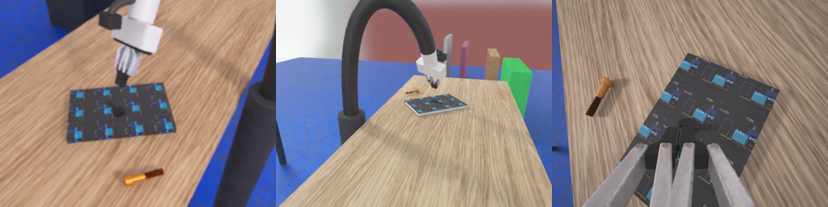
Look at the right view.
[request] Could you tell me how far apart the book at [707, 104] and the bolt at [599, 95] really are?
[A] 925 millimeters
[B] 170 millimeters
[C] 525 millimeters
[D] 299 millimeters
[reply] B
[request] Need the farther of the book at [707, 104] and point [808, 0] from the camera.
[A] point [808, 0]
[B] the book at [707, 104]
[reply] A
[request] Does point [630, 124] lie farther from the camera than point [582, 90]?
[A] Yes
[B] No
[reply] B
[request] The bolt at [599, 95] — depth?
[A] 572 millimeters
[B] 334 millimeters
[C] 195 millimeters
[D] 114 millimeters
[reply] C
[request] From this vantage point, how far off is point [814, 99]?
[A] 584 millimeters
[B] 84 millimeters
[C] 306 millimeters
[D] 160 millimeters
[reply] D
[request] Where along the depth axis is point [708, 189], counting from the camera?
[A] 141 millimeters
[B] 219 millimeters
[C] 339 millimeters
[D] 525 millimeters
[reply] A
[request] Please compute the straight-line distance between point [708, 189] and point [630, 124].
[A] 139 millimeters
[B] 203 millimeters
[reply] A
